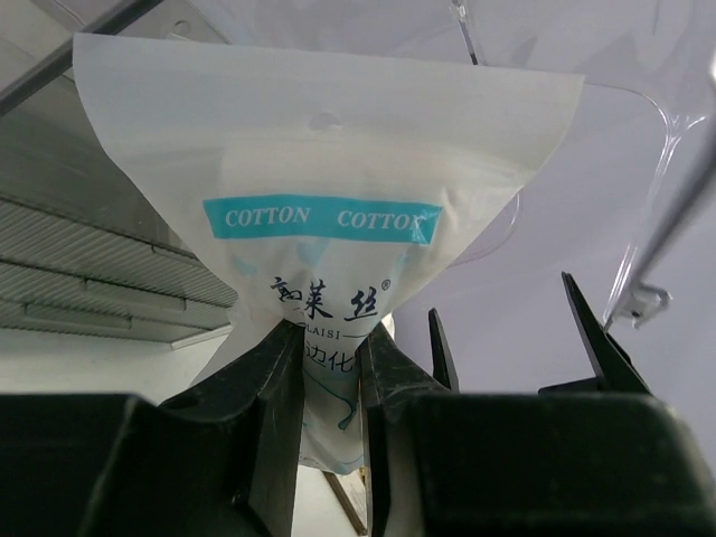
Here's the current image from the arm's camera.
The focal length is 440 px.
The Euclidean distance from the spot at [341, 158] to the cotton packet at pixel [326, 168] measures 0.4 cm.
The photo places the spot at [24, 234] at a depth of 16.9 cm.
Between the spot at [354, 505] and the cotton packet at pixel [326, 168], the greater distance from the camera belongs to the spot at [354, 505].
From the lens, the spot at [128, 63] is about 9.3 cm away.
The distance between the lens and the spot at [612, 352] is 24.0 cm.
